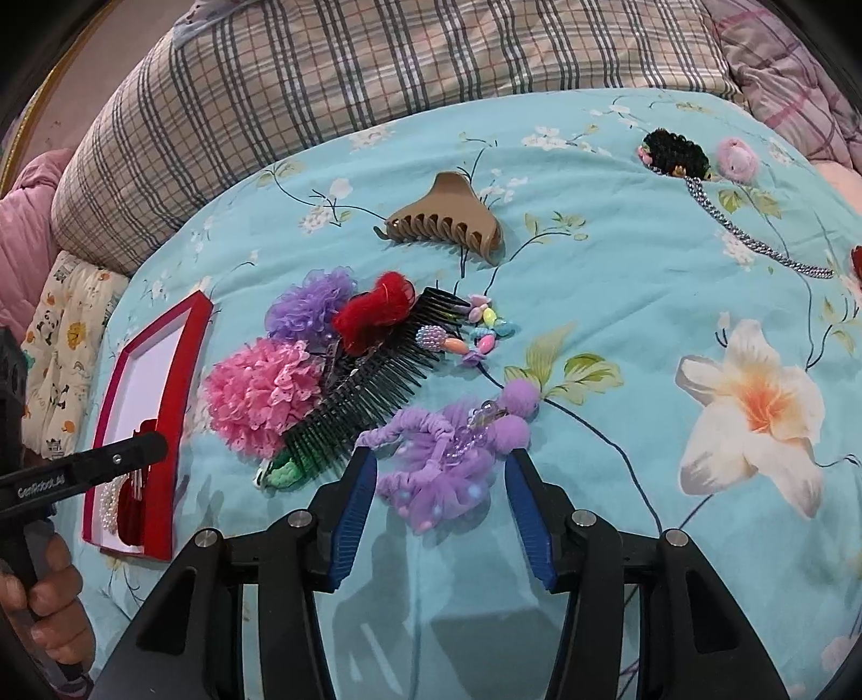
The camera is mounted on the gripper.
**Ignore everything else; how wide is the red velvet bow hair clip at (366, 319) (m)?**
0.028 m wide.

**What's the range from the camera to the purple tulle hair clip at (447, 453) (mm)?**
136 mm, roughly.

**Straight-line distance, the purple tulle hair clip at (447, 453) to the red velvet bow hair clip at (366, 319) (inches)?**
That's roughly 3.7 in.

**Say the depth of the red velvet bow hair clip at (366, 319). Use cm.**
18.8 cm from the camera.

